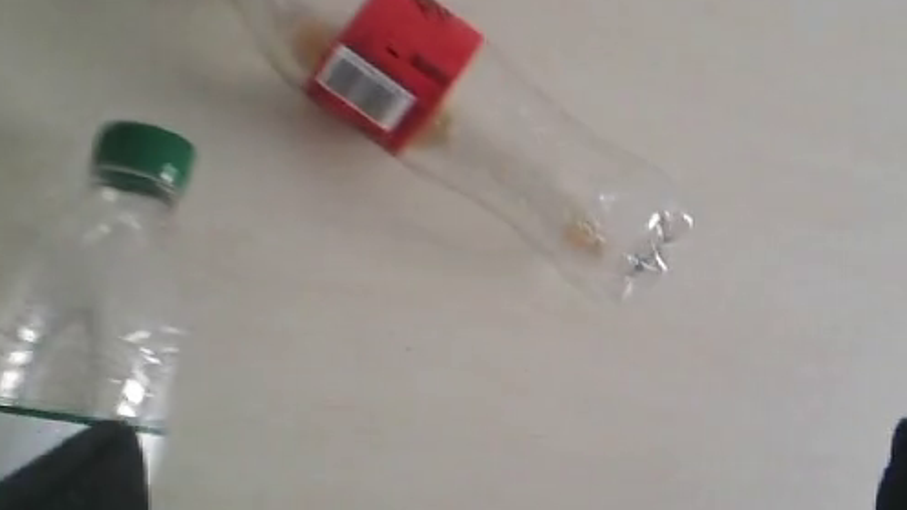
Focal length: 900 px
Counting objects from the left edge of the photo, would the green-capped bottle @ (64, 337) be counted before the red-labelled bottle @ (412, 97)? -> yes
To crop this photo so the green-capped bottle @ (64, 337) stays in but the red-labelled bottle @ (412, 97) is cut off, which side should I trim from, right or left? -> right
